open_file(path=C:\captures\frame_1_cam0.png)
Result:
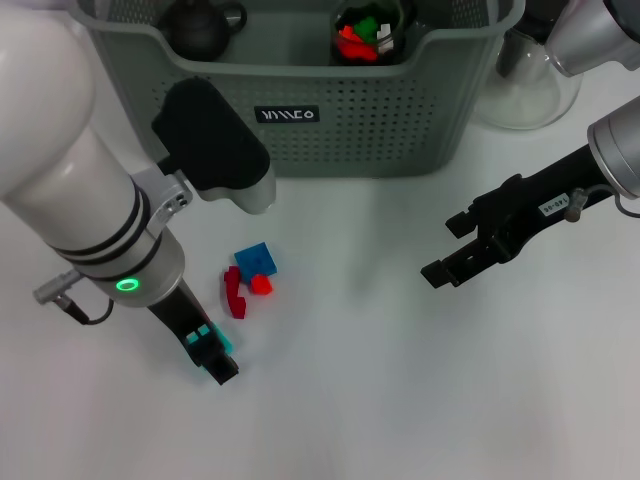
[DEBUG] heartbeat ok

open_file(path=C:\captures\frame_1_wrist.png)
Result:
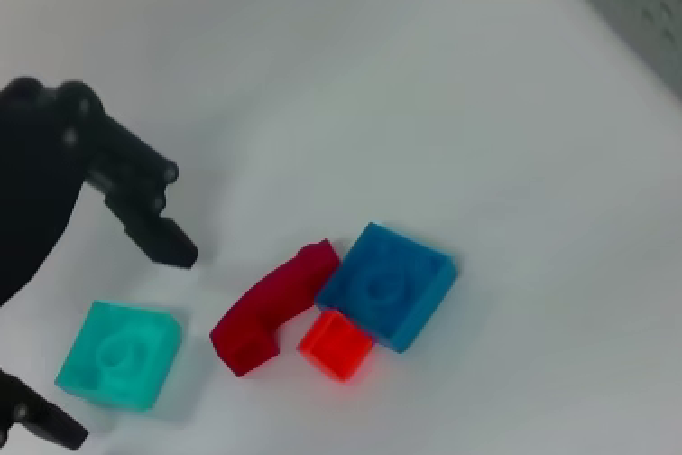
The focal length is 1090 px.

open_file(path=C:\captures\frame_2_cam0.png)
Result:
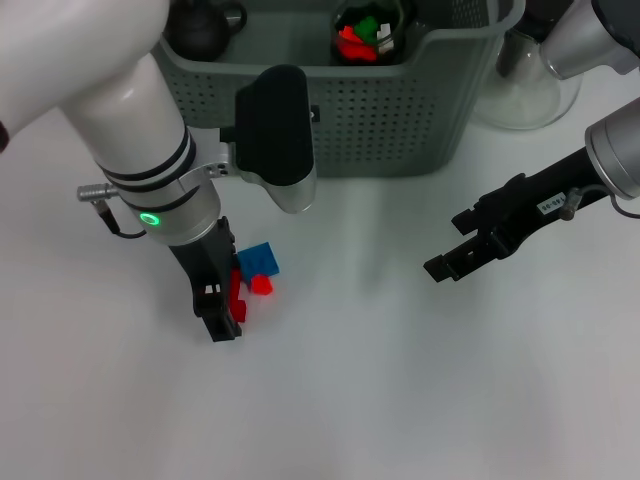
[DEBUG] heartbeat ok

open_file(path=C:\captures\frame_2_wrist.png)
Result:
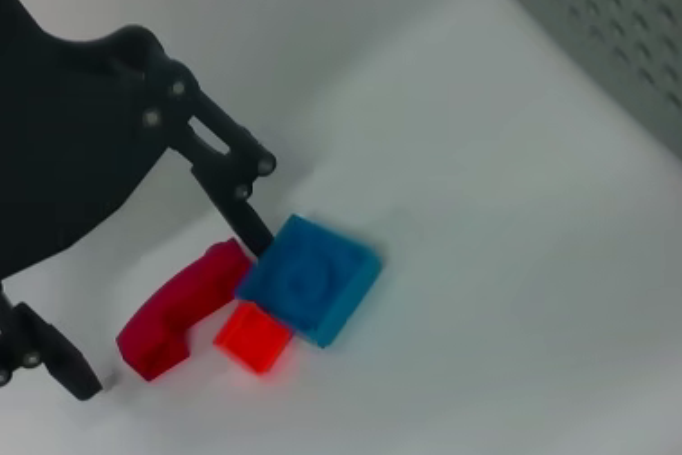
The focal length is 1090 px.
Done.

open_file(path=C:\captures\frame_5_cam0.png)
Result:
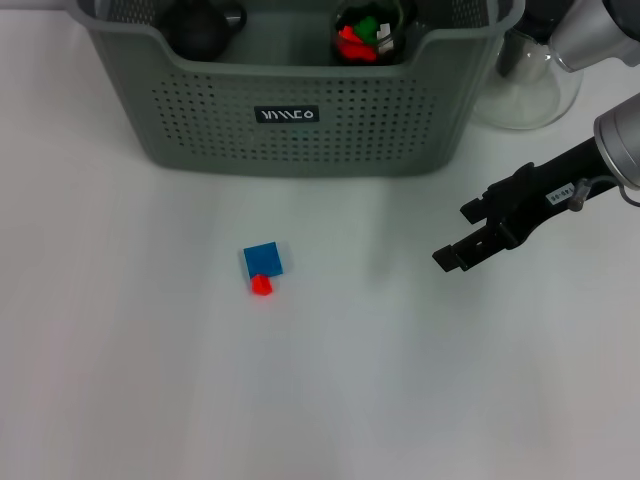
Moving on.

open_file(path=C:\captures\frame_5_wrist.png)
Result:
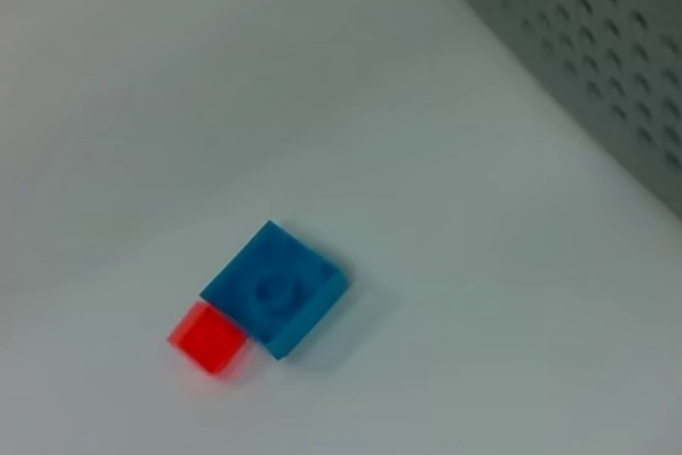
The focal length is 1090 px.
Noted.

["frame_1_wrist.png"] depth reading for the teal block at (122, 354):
36 centimetres
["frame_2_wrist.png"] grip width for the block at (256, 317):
2 centimetres
